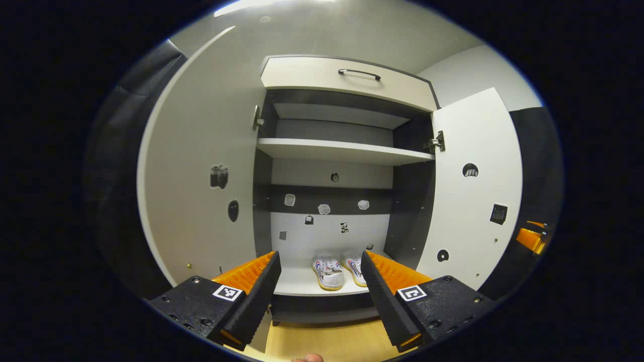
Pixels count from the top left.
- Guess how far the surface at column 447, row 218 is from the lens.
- Maybe 0.316 metres.
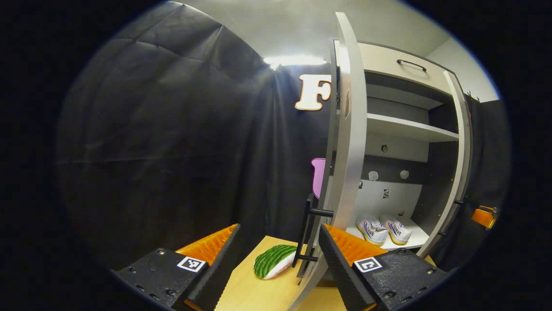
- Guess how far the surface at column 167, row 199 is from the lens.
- Maybe 0.413 metres.
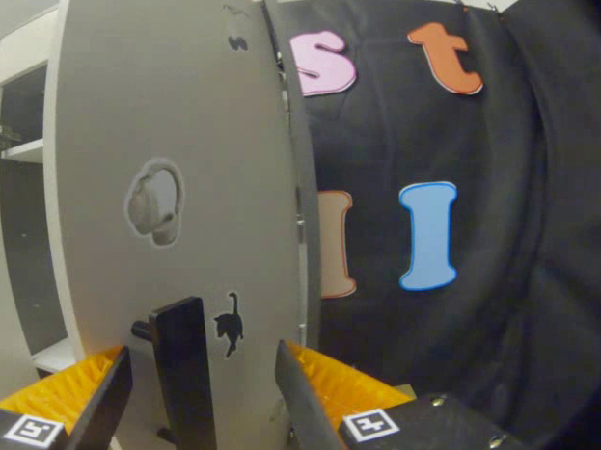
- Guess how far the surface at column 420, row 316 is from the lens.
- Maybe 0.761 metres.
